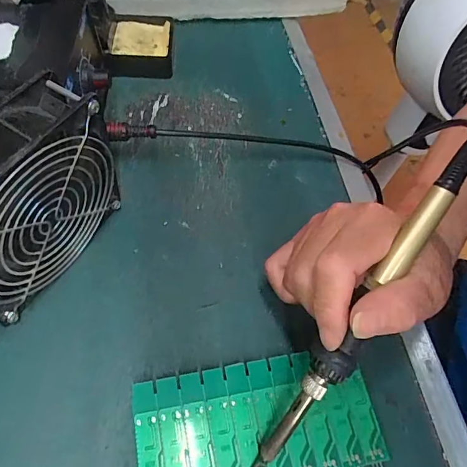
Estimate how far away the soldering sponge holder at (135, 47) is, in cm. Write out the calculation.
Opposite edges: (105, 54), (173, 54)
True span ≈ 7.0 cm
Apparent span = 173 - 105 = 68 px
Focal length ≈ 410 px
Distance = focal length * true span / apparent span = 410 * 7.0 / 68 = 42.2 cm
